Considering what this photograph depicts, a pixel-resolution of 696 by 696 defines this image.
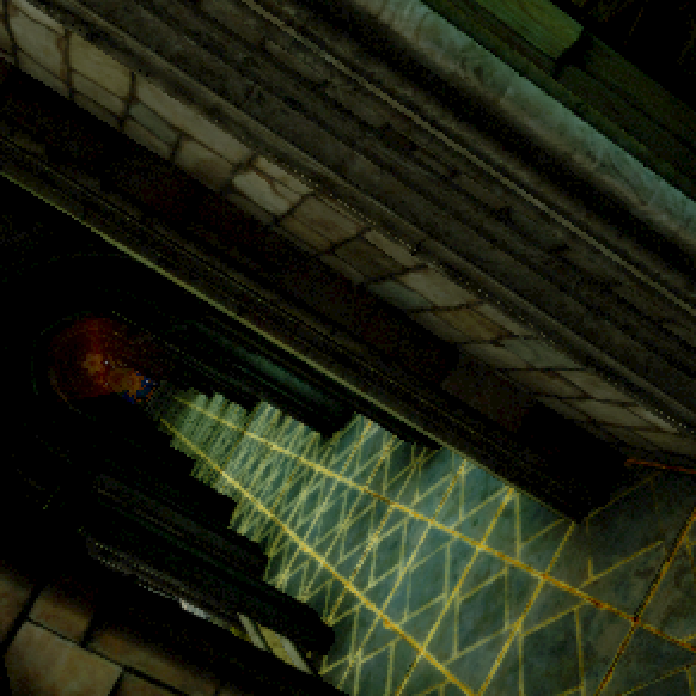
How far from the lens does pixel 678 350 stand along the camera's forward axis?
4.34 meters

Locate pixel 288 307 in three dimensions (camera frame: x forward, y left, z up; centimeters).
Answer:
(496, 41, 25)

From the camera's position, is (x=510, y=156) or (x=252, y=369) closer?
(x=510, y=156)

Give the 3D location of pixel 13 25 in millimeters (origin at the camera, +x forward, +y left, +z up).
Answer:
(3883, 1757, 1679)

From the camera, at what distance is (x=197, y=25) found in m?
3.55

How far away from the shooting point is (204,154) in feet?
14.0

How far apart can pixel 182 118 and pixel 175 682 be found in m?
3.34

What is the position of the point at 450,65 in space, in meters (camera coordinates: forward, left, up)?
(3.33, -0.39, 1.14)

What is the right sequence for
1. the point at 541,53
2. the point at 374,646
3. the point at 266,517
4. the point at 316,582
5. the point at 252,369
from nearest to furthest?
1. the point at 541,53
2. the point at 374,646
3. the point at 316,582
4. the point at 252,369
5. the point at 266,517

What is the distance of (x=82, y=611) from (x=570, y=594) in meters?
3.30

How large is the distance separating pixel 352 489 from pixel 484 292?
19.4 feet

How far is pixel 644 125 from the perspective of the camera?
15.1ft

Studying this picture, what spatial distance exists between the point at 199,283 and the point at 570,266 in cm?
221

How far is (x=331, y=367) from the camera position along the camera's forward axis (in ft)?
17.1

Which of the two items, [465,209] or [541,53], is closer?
[465,209]

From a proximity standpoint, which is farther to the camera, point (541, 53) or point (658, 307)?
point (541, 53)

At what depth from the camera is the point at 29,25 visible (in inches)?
148

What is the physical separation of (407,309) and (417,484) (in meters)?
3.57

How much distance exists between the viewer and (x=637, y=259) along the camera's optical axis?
150 inches

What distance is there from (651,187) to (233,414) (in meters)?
15.6

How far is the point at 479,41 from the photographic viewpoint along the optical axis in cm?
348

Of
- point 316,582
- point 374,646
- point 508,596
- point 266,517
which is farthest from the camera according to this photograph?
point 266,517

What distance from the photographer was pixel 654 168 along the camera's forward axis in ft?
12.3
